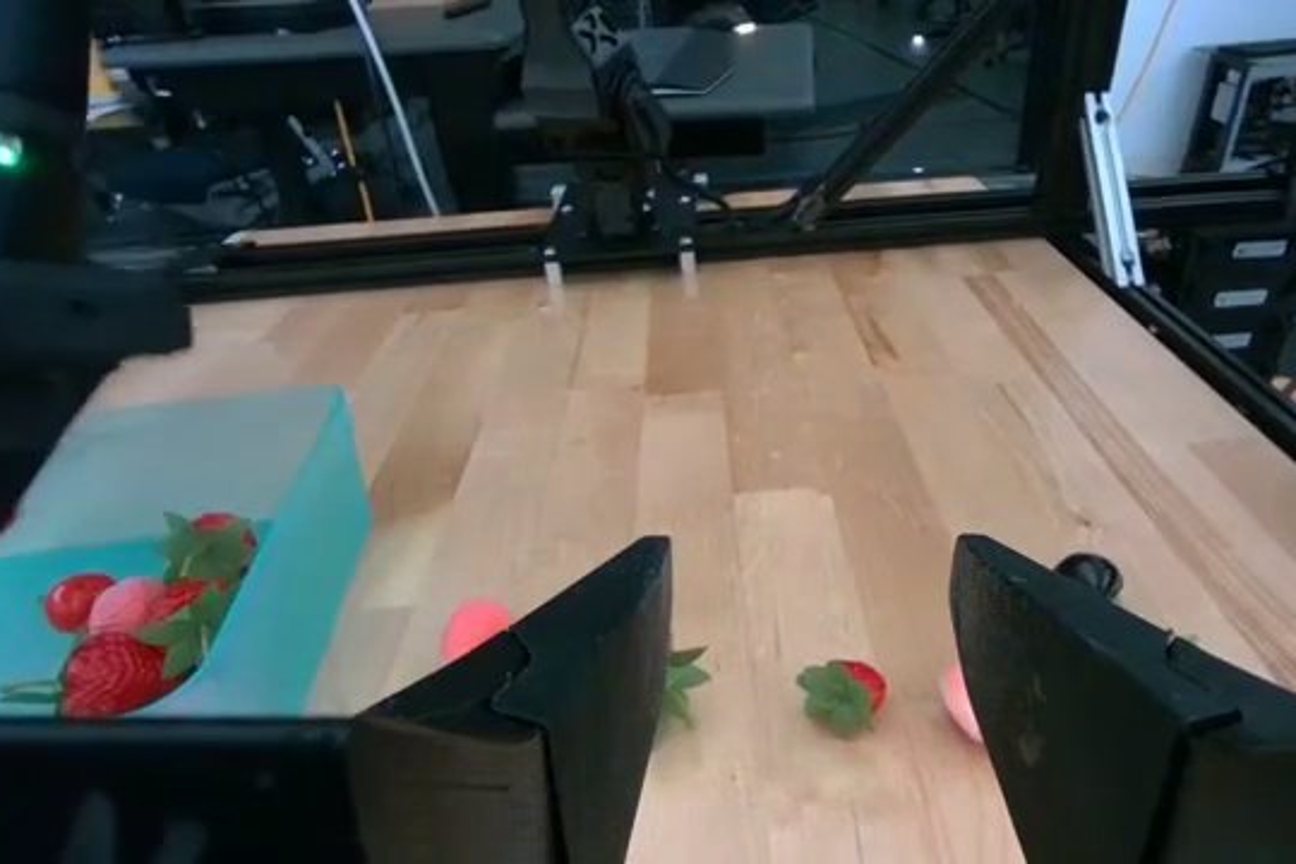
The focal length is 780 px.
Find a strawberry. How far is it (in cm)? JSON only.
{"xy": [843, 685], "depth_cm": 26.2}
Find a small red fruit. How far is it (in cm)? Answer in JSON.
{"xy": [70, 598], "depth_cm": 31.7}
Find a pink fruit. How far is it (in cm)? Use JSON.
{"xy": [123, 608], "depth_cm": 30.1}
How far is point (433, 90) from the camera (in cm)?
85.7
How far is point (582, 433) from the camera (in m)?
0.439
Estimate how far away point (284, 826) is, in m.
0.036
